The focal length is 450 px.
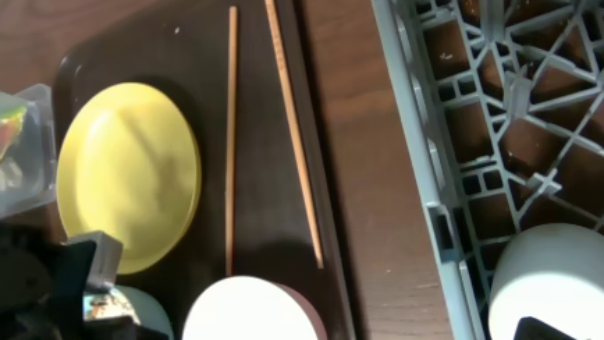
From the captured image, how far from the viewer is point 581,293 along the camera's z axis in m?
0.199

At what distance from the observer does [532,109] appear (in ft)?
0.983

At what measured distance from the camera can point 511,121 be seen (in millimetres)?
305

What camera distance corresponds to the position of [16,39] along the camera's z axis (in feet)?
1.807

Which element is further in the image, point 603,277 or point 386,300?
point 386,300

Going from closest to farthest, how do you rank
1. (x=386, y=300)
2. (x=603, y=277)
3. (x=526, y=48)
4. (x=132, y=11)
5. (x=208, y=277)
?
(x=603, y=277) < (x=526, y=48) < (x=386, y=300) < (x=208, y=277) < (x=132, y=11)

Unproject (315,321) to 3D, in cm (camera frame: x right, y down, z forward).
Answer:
(0.9, 11.1, 32.6)

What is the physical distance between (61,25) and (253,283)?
0.396 metres

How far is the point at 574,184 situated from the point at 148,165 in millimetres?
356

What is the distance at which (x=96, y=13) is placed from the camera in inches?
19.46

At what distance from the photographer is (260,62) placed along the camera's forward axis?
0.400 m

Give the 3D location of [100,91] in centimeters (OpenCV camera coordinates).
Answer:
(-20.3, -7.9, 44.9)

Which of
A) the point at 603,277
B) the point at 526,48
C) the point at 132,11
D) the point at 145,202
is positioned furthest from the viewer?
the point at 132,11

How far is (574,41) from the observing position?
0.294m

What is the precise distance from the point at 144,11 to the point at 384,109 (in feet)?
0.865

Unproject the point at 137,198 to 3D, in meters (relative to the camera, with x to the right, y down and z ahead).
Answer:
(-0.166, 0.029, 0.443)

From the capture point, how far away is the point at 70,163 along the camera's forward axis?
1.537 feet

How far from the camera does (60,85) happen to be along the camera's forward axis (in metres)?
0.495

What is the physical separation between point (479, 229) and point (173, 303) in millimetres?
277

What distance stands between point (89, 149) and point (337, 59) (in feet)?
0.920

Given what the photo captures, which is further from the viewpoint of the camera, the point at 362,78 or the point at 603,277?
the point at 362,78

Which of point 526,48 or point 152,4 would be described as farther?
point 152,4

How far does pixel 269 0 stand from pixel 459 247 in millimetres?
266
